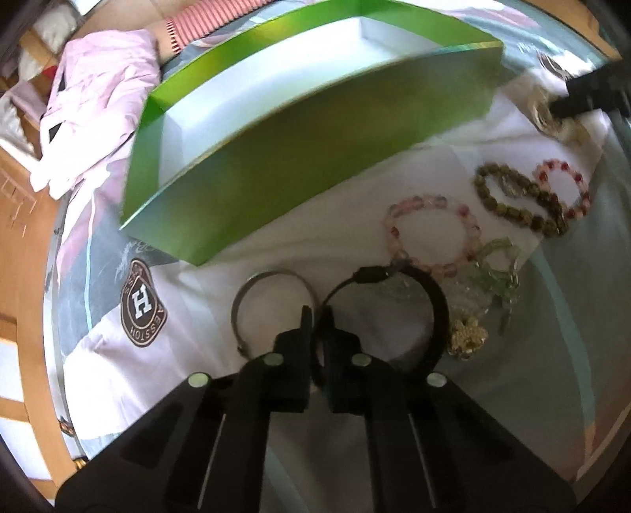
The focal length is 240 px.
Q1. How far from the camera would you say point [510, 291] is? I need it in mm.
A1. Approximately 103 mm.

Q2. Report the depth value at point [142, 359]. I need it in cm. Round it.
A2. That's 15 cm.

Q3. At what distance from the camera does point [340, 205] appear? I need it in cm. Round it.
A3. Looks like 15 cm.

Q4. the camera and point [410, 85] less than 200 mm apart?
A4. yep

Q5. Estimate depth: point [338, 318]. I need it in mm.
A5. About 127 mm from the camera.

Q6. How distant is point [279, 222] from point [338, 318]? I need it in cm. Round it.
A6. It's about 7 cm.

